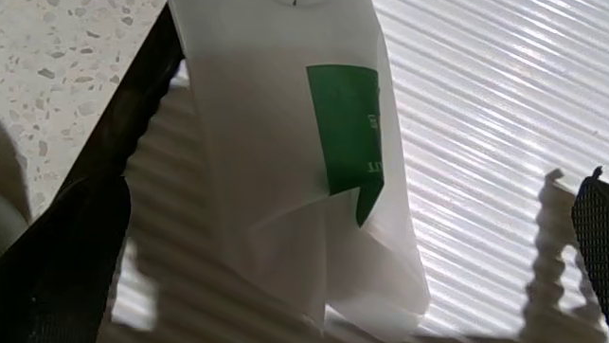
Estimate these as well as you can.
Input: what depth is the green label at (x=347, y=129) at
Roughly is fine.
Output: approx. 0.10 metres
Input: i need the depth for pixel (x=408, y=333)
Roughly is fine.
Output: approx. 0.13 metres
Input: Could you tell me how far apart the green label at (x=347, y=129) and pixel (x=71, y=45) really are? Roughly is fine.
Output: approx. 0.14 metres
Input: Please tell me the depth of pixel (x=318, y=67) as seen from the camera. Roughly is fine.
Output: approx. 0.10 metres
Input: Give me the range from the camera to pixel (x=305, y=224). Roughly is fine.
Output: approx. 0.10 metres
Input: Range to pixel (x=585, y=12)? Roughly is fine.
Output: approx. 0.15 metres
